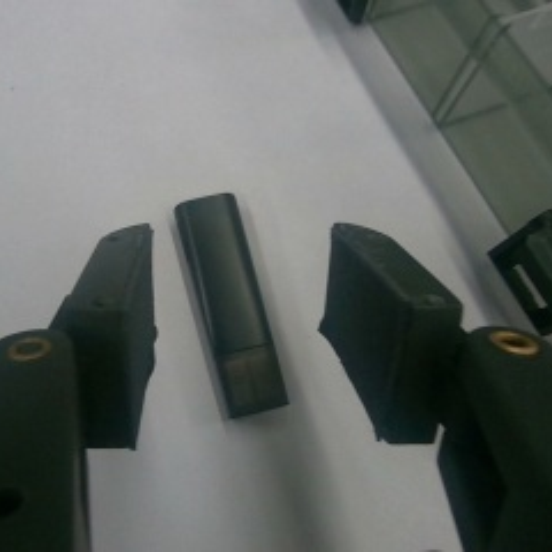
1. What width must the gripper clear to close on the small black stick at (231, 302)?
About 1.6 cm.
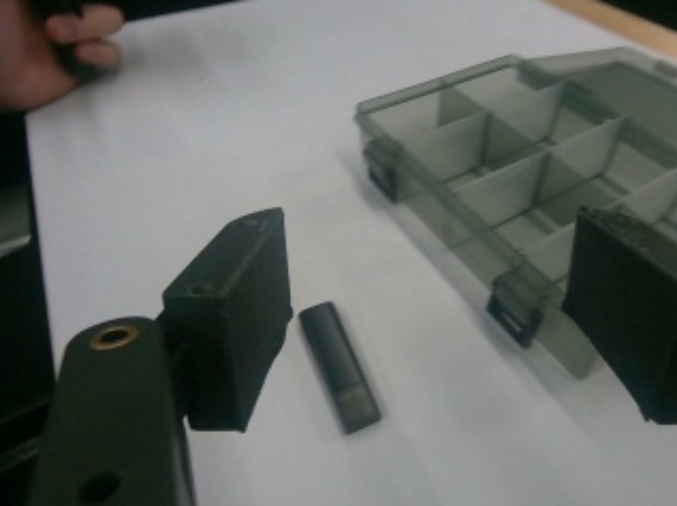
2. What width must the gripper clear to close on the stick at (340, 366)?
About 1.6 cm.
